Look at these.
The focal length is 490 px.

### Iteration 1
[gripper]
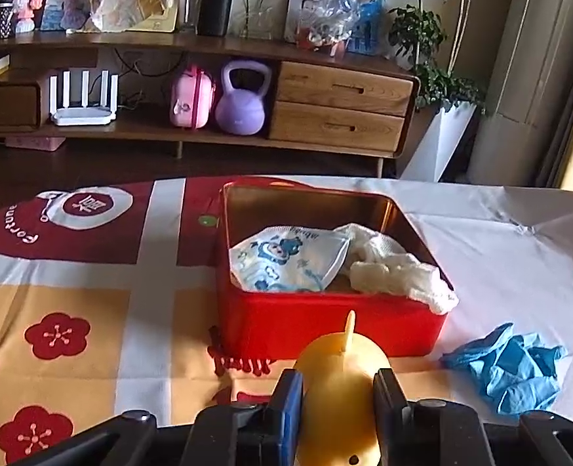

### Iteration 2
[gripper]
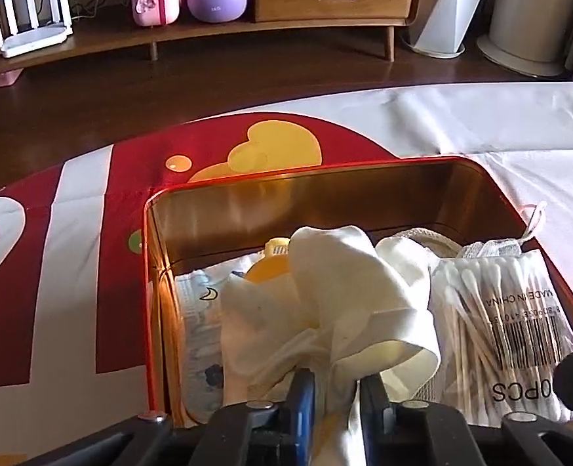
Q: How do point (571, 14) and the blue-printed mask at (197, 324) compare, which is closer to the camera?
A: The blue-printed mask at (197, 324).
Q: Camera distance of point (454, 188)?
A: Around 10.6 inches.
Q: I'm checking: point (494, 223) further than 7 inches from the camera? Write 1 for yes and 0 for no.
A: 1
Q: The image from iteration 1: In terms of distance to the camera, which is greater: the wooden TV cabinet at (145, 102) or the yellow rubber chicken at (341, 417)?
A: The wooden TV cabinet.
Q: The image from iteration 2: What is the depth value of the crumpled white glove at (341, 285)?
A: Around 6.2 inches.
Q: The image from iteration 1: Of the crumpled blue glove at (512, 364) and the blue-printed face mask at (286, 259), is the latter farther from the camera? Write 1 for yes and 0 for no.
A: 1
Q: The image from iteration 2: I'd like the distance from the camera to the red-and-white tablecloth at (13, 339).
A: Around 9.5 inches.
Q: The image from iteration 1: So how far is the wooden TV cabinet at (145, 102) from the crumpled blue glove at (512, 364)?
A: Around 71.9 inches.
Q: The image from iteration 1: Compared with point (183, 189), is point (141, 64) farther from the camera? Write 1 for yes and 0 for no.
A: 1
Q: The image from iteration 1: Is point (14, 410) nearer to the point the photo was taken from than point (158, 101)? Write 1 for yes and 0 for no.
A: 1
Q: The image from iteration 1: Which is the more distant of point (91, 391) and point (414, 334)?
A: Point (414, 334).
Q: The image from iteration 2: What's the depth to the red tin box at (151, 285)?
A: Around 7.9 inches.
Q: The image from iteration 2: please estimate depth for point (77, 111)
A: Around 52.1 inches.
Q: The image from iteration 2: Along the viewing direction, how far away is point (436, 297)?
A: Around 7.3 inches.
